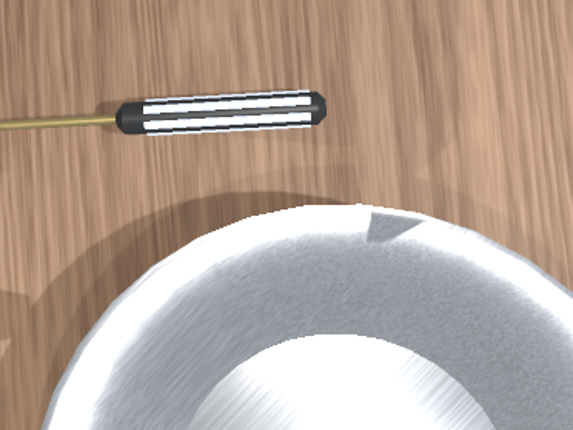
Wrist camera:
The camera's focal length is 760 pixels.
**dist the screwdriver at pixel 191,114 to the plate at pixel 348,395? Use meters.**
about 0.102 m

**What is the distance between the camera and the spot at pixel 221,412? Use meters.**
about 0.247 m

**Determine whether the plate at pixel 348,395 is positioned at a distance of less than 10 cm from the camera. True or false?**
false

